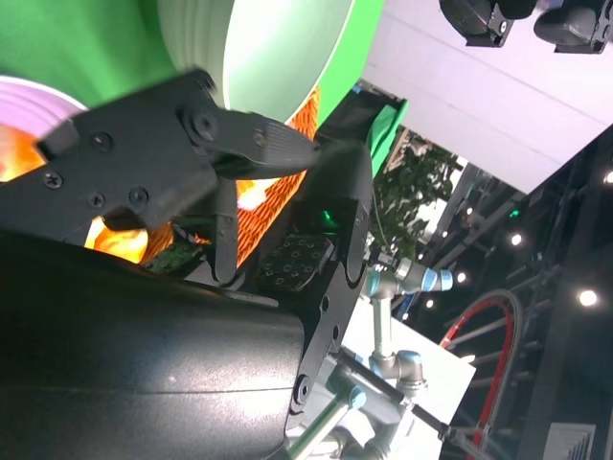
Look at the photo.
<question>distance camera the spot at pixel (375, 64)</question>
<answer>2.56 metres.</answer>
<question>Where along the depth axis is the spot at pixel (534, 264), counting from the camera?</question>
<answer>4.38 metres.</answer>
<question>Not the pixel distance, the real one: how far is the spot at pixel (534, 264) from the spot at pixel (523, 133)?</question>
<answer>2.64 metres.</answer>
<question>What's the range from the camera to the spot at pixel (477, 188)?</question>
<answer>5.48 metres.</answer>
<question>hey which is further back, the spot at pixel (556, 263) or the spot at pixel (471, 318)</question>
<answer>The spot at pixel (471, 318).</answer>
